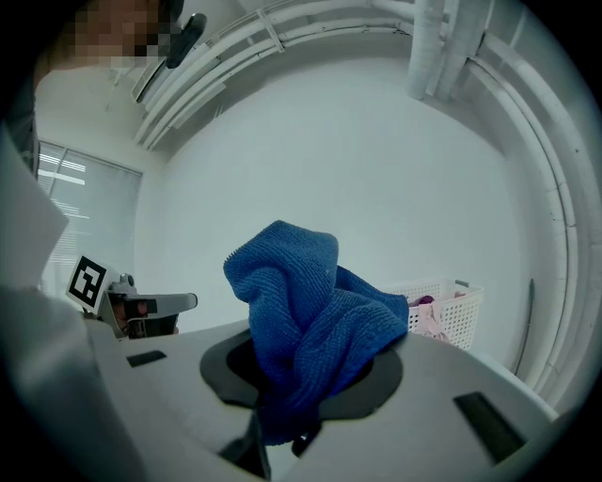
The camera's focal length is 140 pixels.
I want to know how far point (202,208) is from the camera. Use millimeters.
Roughly 944 millimeters from the viewpoint.
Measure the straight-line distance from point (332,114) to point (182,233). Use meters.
That's roughly 1.44 meters.
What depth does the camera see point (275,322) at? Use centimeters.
Looks like 6 centimeters.
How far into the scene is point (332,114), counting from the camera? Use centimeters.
It's roughly 67 centimeters from the lens.
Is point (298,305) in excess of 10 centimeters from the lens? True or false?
False.
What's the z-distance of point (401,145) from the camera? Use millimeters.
Approximately 545 millimeters.
